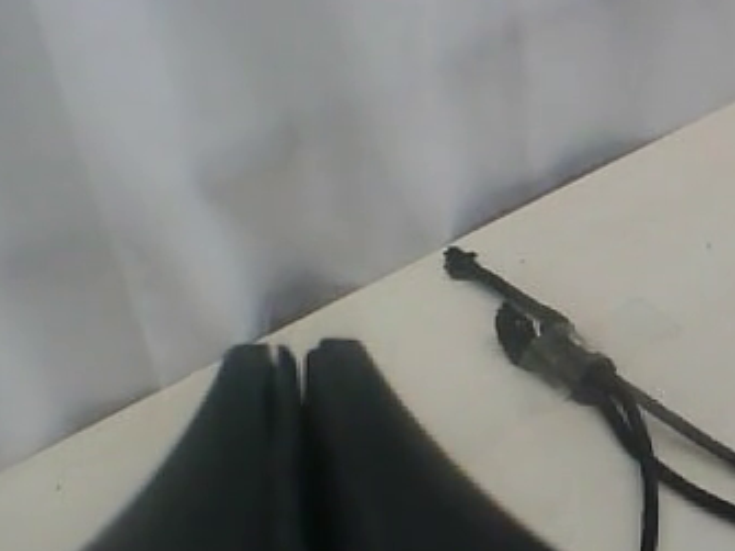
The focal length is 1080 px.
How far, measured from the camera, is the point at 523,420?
540 millimetres

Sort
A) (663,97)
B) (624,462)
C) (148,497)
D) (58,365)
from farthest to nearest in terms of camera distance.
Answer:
(663,97), (58,365), (624,462), (148,497)

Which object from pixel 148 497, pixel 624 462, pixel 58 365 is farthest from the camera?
pixel 58 365

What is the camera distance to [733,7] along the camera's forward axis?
2.190 ft

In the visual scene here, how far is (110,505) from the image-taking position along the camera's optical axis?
53.9 centimetres

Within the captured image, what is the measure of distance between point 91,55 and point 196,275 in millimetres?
143

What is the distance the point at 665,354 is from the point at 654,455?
6.3 centimetres

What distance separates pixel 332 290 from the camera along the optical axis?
2.054 feet

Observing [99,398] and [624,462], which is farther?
[99,398]

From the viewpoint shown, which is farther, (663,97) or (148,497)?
(663,97)

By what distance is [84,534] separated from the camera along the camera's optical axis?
1.733 feet

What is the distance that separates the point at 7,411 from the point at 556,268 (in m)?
0.30

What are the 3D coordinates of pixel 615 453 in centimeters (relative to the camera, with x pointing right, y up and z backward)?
(11.3, -8.1, -51.9)

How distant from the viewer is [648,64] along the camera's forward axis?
0.66 metres

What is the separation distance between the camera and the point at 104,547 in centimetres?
7.6

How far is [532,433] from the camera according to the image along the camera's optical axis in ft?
1.75

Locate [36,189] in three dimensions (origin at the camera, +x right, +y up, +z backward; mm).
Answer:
(-154, 39, -492)

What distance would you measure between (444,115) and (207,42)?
0.16m

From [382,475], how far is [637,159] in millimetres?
617

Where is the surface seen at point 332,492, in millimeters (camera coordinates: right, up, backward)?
(-3, -17, -88)

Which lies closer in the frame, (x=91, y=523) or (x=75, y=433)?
(x=91, y=523)

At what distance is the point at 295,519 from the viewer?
9.2cm

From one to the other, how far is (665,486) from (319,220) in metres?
0.22
